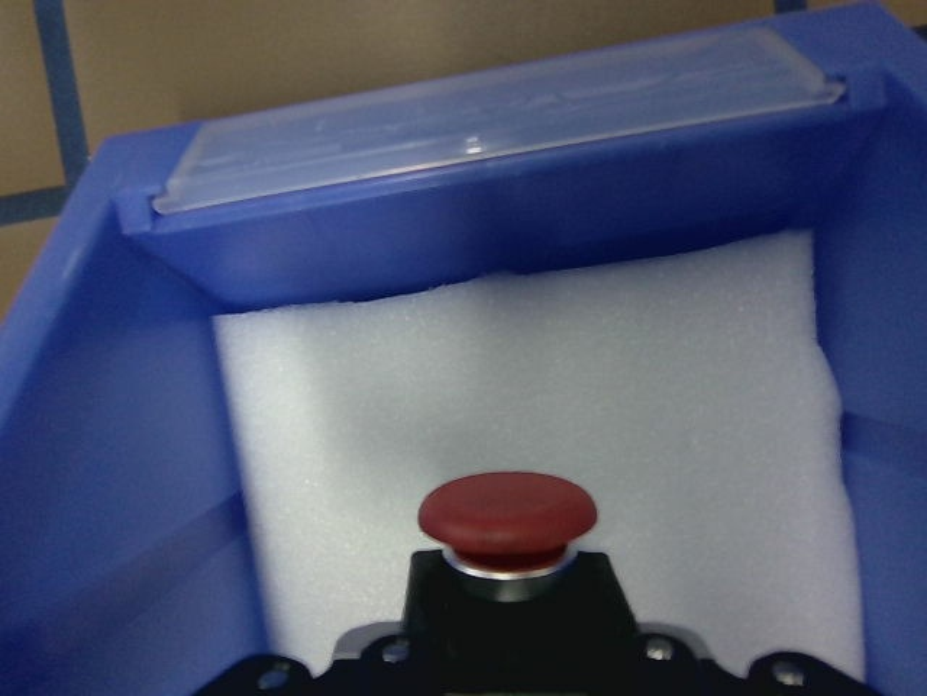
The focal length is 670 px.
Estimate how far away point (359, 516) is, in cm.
19.7
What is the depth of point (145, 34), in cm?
22.2
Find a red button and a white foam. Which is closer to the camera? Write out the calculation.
Red button: pixel (507, 521), depth ≈ 13.2 cm
White foam: pixel (664, 383), depth ≈ 18.9 cm
Comparison: 13.2 < 18.9
Closer: red button
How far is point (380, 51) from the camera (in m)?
0.22
